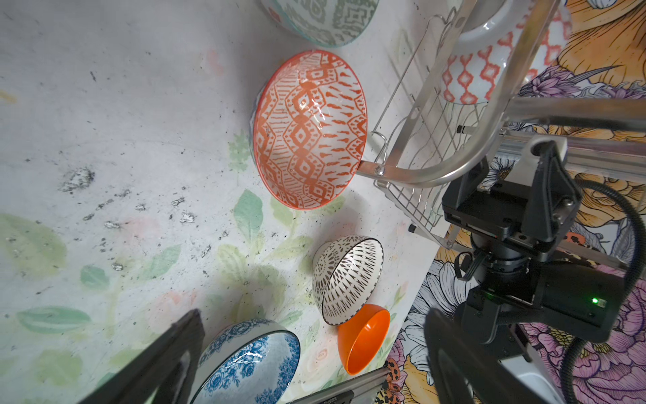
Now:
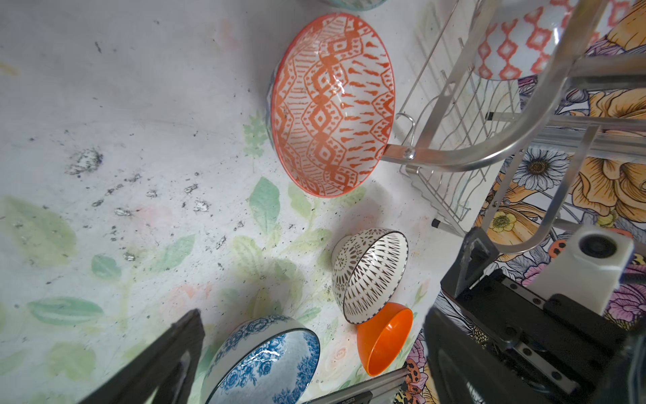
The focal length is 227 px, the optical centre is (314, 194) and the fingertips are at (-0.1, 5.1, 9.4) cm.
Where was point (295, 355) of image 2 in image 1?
[277, 356]
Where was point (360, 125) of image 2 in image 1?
[337, 142]
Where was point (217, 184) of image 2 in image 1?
[203, 197]
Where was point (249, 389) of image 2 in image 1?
[233, 390]
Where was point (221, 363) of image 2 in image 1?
[205, 365]
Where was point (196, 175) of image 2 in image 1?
[183, 189]
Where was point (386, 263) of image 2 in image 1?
[363, 267]
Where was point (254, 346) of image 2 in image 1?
[237, 349]
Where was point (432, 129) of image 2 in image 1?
[401, 148]
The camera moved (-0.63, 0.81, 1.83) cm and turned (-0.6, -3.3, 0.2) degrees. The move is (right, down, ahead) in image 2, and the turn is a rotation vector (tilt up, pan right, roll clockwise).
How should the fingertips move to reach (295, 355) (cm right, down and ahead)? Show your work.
Same point in image 1: (277, 356)
Lens distortion: small
Corrected for the turn = (277, 356) rotated by (0.6, 3.3, -0.2) degrees = (291, 351)
Shift in x = 291 − 295 = -4 px, too small to triangulate
Estimated depth ≈ 25.8 cm
Right of the camera ≈ -2.2 cm
Down from the camera ≈ 17.2 cm
From the fingertips = (right, down, depth) − fingertips = (-2.2, 17.2, 25.8) − (-0.1, 5.1, 9.4) = (-2.1, 12.1, 16.4) cm
Between the fingers? no
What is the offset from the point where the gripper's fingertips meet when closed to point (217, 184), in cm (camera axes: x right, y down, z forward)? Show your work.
Same point in image 1: (203, 197)
Lens distortion: small, but non-square pixels can throw off triangulation
Estimated depth ≈ 18.3 cm
Right of the camera = (x − centre x) × depth / focal length = (217 − 314) × 18.3 / 227 = -7.8 cm
Down from the camera = (y − centre y) × depth / focal length = (184 − 194) × 18.3 / 227 = -0.8 cm
From the fingertips = (right, down, depth) − fingertips = (-7.8, -0.8, 18.3) − (-0.1, 5.1, 9.4) = (-7.7, -5.9, 8.9) cm
Between the fingers? no
